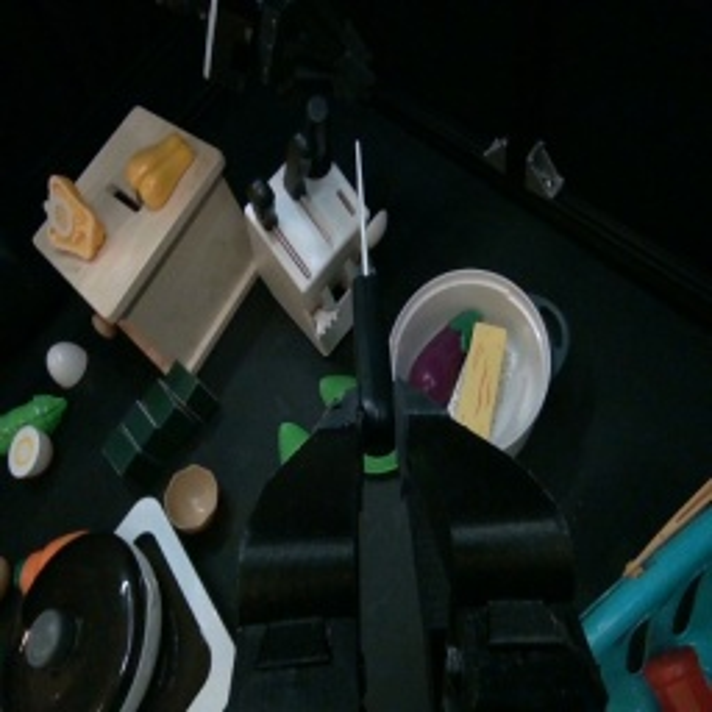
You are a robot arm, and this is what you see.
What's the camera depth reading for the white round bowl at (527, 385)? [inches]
13.2 inches.
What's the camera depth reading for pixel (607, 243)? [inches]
14.3 inches.
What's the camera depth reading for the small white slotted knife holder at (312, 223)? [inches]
13.7 inches.
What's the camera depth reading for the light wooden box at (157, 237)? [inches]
14.6 inches.
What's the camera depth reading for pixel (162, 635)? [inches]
12.6 inches.
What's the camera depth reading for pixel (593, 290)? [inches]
14.4 inches.
